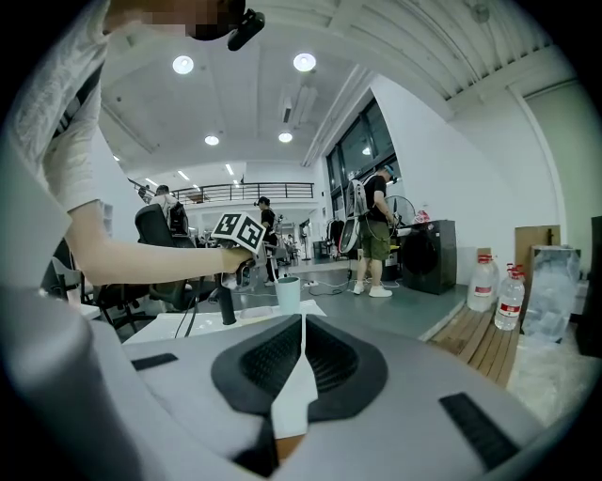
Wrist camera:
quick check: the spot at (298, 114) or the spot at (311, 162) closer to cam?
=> The spot at (298, 114).
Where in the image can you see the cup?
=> (288, 293)
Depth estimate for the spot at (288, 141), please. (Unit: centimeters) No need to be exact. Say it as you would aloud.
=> Five hundred ten centimetres.
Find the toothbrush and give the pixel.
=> No toothbrush in view.
